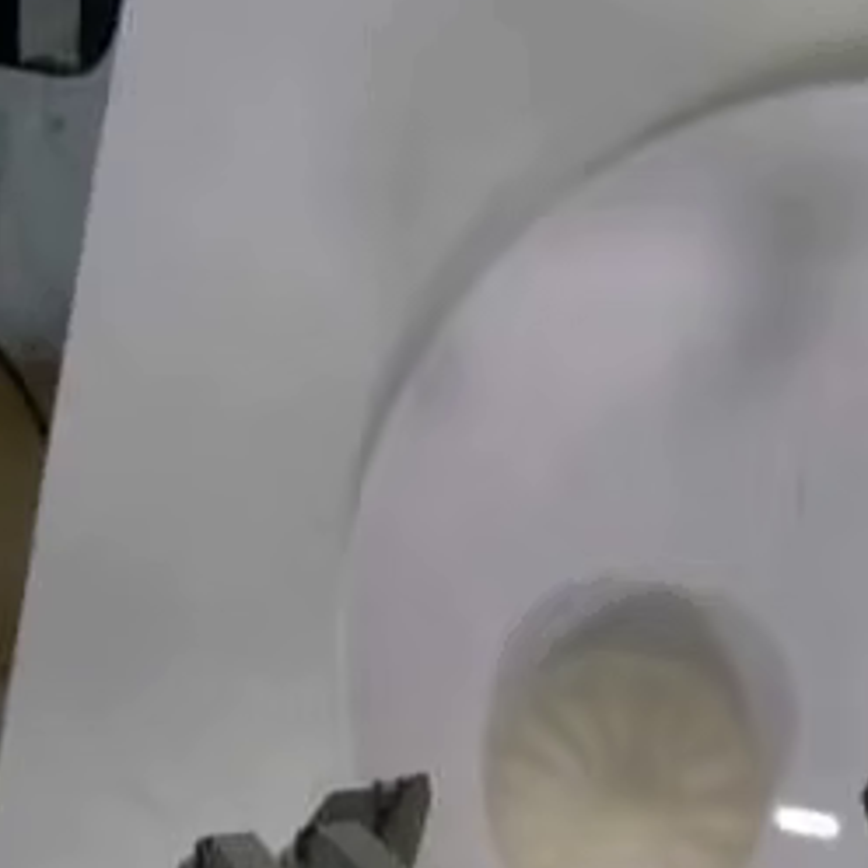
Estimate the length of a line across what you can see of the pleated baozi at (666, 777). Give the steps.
Physical size: about 8.3 cm
Edges: (488, 777), (768, 777)
Size in pixels = 768 - 488 = 280 px
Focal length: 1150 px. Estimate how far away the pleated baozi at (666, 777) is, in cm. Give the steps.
Distance = focal length * physical size / size in pixels = 1150 * 8.3 / 280 = 34.1 cm
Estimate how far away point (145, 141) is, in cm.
34.2
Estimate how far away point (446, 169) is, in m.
0.340
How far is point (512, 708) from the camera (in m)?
0.339
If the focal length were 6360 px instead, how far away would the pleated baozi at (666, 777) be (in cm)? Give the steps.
Distance = focal length * physical size / size in pixels = 6360 * 8.3 / 280 = 188.5 cm
